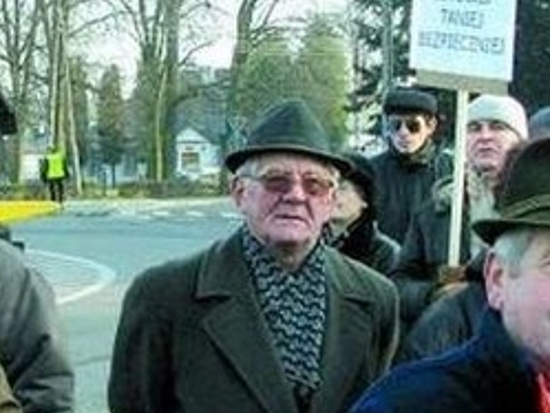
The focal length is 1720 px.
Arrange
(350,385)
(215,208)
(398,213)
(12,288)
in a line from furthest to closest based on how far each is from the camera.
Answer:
(215,208), (398,213), (12,288), (350,385)

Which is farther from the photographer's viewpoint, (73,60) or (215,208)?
(73,60)

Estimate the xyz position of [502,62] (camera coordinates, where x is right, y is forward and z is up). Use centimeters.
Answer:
(92, 721, 58)

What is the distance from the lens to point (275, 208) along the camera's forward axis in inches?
158

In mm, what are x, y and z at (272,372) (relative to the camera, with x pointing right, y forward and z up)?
(-4, 3858, -370)

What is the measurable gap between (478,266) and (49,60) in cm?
6512

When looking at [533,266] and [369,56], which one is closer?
[533,266]

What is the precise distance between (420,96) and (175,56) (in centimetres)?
6610

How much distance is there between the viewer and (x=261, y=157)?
4.05m

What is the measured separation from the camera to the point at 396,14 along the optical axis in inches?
1947

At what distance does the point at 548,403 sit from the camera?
276cm

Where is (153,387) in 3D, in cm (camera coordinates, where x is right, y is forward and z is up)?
(-28, 403, -42)

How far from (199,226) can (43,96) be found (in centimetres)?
3060

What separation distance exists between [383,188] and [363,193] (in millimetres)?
1852

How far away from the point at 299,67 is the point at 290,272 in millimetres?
69135

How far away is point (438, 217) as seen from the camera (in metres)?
6.53

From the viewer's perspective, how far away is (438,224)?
21.5ft

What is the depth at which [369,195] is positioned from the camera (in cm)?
596

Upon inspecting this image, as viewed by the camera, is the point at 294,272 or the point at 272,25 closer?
the point at 294,272

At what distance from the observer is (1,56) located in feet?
220

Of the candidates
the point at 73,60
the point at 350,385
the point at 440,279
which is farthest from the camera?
the point at 73,60

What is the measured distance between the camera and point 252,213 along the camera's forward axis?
405 centimetres

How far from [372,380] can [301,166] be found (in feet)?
1.71
